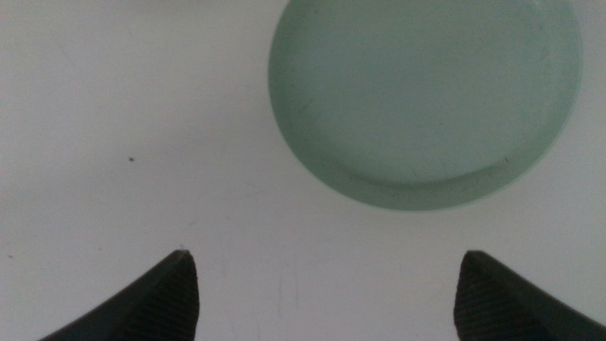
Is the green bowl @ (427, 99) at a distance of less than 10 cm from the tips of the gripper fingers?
No

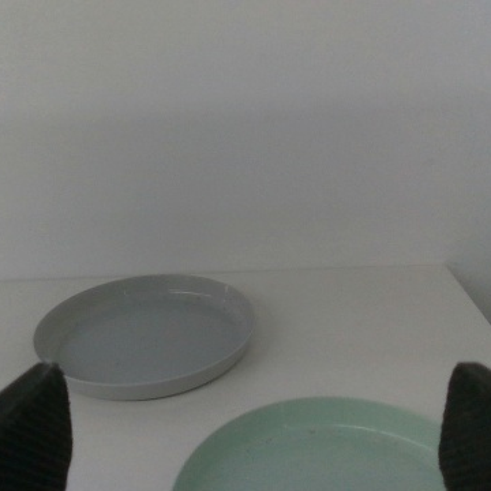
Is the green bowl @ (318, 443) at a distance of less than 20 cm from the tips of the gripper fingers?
No

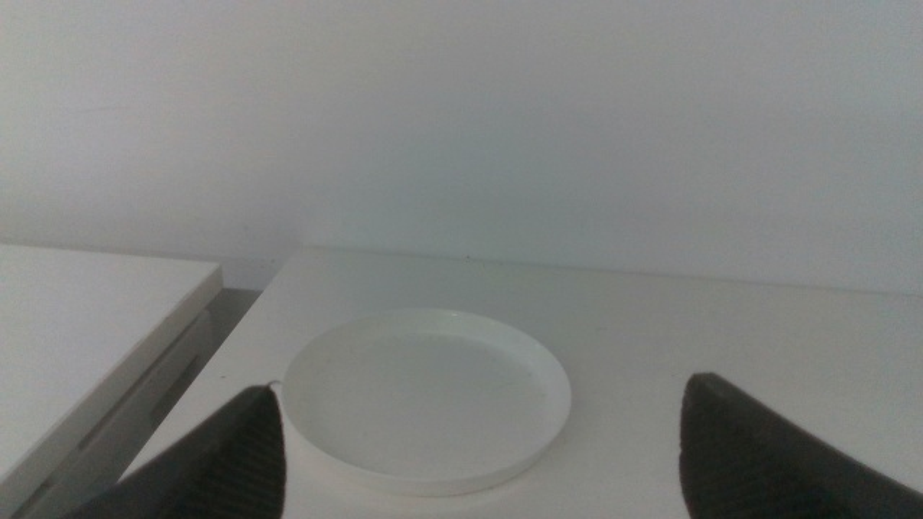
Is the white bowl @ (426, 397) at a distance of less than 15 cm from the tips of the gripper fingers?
No

